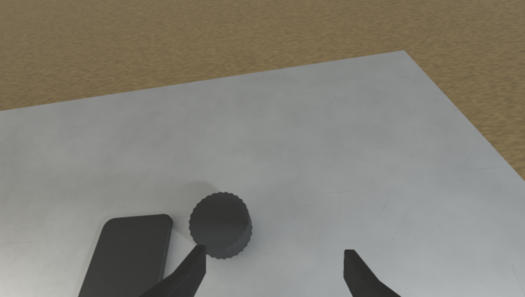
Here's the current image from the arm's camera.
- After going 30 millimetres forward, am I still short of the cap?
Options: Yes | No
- Yes
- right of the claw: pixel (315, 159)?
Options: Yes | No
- Yes
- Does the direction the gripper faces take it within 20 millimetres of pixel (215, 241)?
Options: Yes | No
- No
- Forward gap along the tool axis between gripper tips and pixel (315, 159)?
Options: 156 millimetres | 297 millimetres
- 156 millimetres
